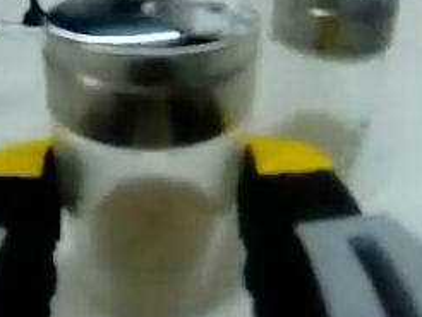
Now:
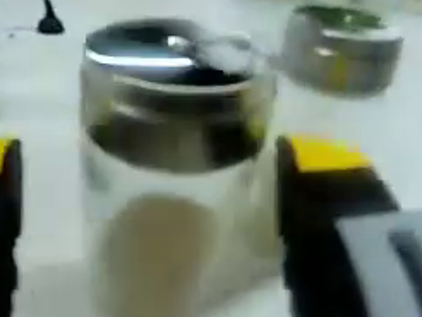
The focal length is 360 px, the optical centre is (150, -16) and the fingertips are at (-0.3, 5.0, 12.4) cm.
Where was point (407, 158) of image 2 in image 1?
[404, 126]
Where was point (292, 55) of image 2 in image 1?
[282, 19]
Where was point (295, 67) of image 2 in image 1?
[286, 31]
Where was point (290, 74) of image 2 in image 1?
[280, 38]
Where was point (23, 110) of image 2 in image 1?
[13, 104]
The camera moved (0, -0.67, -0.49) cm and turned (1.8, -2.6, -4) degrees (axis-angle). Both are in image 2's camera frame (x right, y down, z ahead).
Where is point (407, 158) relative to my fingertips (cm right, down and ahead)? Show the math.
Match in image 1: (404, 126)
Lens distortion: too large to triangulate
Depth by eye ~ 20.5 cm
Right of the camera ~ 20.3 cm
Down from the camera ~ 13.8 cm
From the fingertips = (right, down, depth) - fingertips = (20.3, 13.8, 20.5) - (-0.3, 5.0, 12.4) = (20.6, 8.8, 8.1) cm
Between the fingers? no
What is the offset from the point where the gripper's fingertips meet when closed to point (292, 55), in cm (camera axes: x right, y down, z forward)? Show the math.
Match in image 1: (282, 19)
Lens distortion: too large to triangulate
Depth by eye ~ 13.3 cm
Right of the camera ~ 5.6 cm
Down from the camera ~ 2.8 cm
From the fingertips = (right, down, depth) - fingertips = (5.6, 2.8, 13.3) - (-0.3, 5.0, 12.4) = (5.9, -2.2, 0.9) cm
Between the fingers? no
